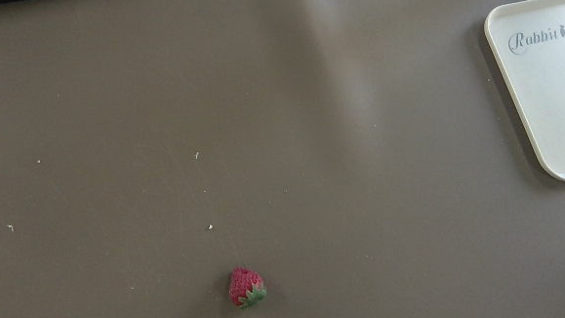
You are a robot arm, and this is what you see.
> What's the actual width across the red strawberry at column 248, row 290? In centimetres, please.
Best guess: 3.0 centimetres.
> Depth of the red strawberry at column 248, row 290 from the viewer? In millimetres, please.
It's roughly 398 millimetres from the lens.
